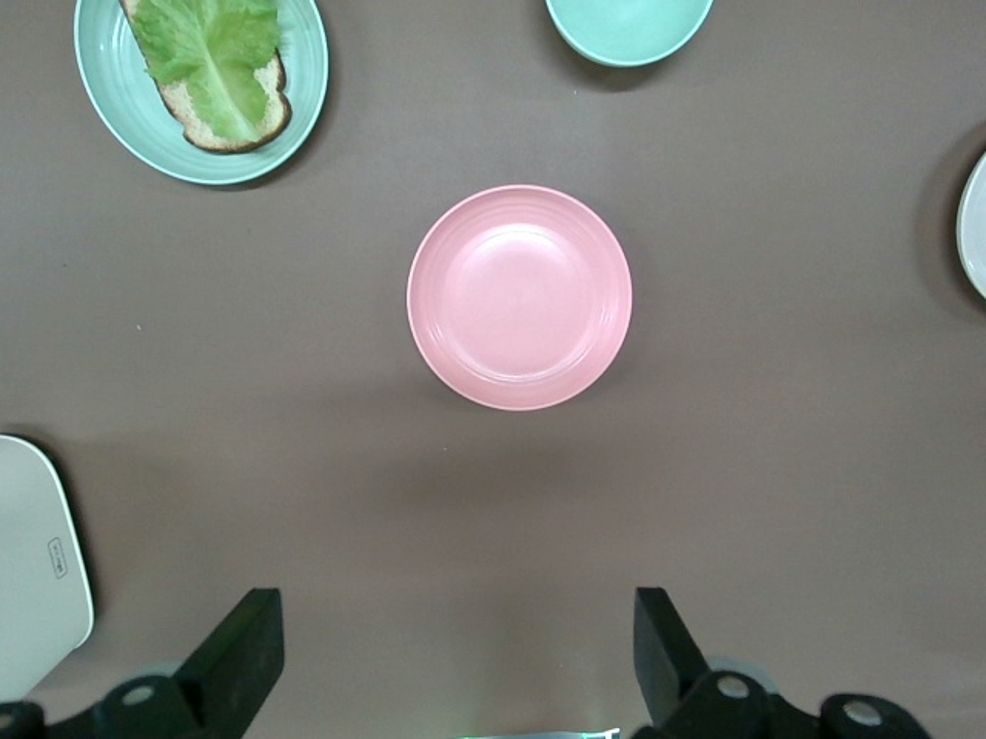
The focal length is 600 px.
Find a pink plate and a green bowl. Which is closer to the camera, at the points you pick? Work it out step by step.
Pink plate: at (518, 285), depth ≈ 54.1 cm
Green bowl: at (613, 31), depth ≈ 49.0 cm
Comparison: 49.0 < 54.1
Closer to the camera: green bowl
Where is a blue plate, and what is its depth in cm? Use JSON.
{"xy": [117, 83], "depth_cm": 49.2}
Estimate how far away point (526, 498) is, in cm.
58.7
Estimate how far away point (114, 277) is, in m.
0.535
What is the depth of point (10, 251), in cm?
52.8
